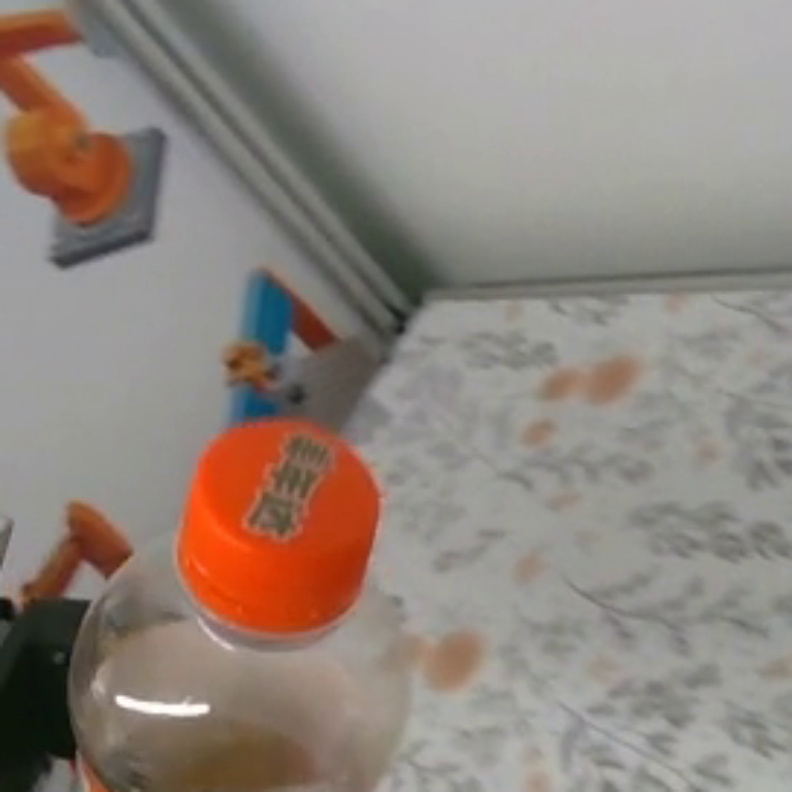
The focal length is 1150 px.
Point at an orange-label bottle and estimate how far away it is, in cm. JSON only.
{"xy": [240, 714], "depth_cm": 20.0}
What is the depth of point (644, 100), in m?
0.672
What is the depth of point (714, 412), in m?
0.641
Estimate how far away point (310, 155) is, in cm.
88.4
